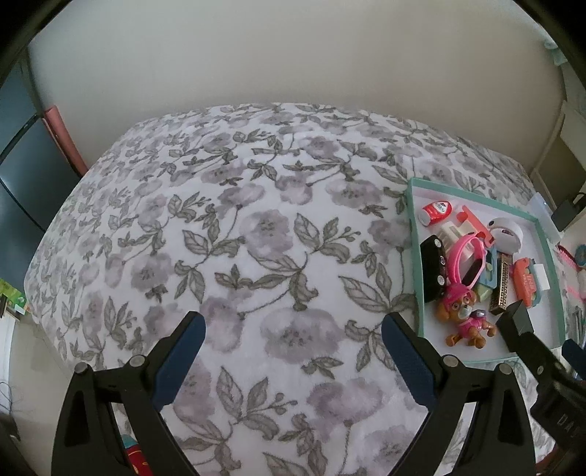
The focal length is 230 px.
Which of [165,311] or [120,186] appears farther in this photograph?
[120,186]

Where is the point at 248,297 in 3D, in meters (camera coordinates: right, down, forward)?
(-0.045, 0.048, 0.228)

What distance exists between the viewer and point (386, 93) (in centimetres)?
40.1

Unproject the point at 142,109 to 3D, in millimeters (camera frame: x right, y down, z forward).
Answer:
(-548, -523, 564)

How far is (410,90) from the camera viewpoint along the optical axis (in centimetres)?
37.3

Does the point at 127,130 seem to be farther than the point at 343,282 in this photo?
Yes

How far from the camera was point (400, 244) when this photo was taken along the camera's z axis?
0.24m

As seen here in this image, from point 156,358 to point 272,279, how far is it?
17.4cm

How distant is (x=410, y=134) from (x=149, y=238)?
1.675ft

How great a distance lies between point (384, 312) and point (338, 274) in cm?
6.3

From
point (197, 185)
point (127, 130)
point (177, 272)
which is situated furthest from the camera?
point (127, 130)

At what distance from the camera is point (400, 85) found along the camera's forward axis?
0.37 m

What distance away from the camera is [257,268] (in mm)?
245

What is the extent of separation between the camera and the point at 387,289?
22.0 cm

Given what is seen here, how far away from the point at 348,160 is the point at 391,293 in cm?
21.6

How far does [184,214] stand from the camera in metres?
0.30

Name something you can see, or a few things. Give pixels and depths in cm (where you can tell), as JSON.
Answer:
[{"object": "tray", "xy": [475, 198], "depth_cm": 24.6}, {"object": "floral bedspread", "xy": [256, 238], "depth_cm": 26.5}, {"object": "dark cabinet", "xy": [18, 164]}]

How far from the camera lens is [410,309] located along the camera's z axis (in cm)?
20.6
